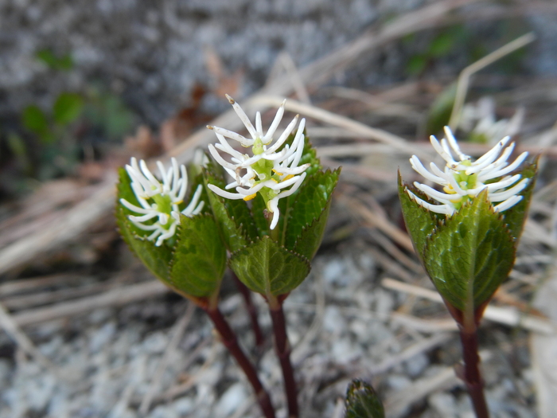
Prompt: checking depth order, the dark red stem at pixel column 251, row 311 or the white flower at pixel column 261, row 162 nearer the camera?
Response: The white flower.

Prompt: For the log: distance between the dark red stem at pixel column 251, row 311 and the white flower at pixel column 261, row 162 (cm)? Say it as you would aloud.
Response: Seven centimetres.

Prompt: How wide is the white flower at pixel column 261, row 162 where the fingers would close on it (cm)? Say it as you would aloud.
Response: Two centimetres.

